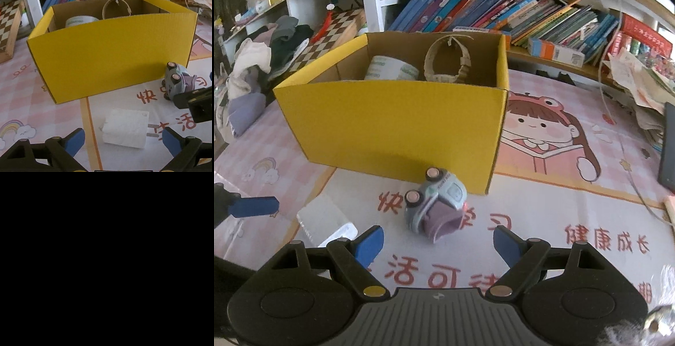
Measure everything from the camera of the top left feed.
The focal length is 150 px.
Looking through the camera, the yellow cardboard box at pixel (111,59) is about 0.20m away.
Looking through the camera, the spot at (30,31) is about 0.57m away.
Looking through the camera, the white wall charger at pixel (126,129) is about 0.16m away.
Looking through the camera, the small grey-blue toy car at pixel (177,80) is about 0.19m away.
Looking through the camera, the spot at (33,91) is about 0.27m away.
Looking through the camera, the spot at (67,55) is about 0.18m away.
